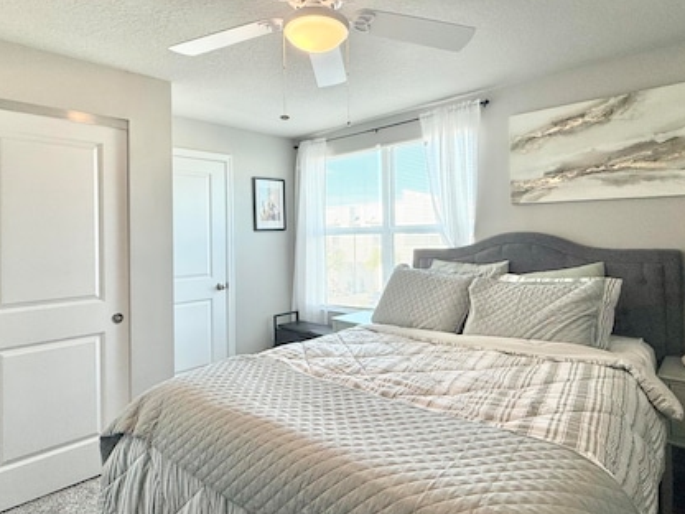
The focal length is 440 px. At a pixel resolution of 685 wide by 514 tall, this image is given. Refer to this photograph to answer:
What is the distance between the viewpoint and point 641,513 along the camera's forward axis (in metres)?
1.14

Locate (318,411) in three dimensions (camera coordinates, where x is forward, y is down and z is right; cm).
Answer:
(141, 47, -7)

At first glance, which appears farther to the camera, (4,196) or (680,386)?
(4,196)

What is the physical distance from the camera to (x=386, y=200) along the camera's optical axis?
3841 mm

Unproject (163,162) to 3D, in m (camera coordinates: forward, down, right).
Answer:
(2.87, -0.62, -1.14)

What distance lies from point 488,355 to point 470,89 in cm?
195

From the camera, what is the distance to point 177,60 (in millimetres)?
2517

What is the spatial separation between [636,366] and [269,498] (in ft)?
4.91

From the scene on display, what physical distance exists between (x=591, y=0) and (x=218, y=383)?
2.21 metres

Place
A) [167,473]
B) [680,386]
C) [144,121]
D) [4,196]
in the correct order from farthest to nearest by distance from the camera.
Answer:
1. [144,121]
2. [4,196]
3. [680,386]
4. [167,473]

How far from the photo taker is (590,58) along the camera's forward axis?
97.5 inches

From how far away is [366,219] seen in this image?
4035 millimetres

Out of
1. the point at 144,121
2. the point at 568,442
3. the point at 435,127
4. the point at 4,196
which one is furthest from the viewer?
the point at 435,127

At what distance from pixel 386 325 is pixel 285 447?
5.01ft

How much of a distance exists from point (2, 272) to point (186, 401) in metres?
1.45

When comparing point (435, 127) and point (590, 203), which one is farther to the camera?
point (435, 127)

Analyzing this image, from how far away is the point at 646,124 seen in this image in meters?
2.38

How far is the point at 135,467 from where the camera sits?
1.64 m

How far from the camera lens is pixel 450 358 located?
200 centimetres

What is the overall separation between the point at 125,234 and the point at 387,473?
2.29 metres

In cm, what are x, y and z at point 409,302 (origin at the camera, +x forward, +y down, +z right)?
(268, 27, 41)

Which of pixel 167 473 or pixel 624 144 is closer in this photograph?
pixel 167 473

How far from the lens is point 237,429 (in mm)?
1346
